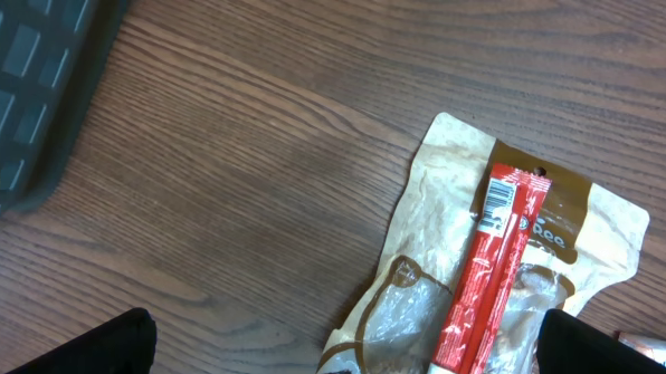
Relative to the end effector, the red stick packet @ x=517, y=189 falls on the right.
In the pointing direction, the distance still to close between the jaws and the red stick packet is 12.5 centimetres.
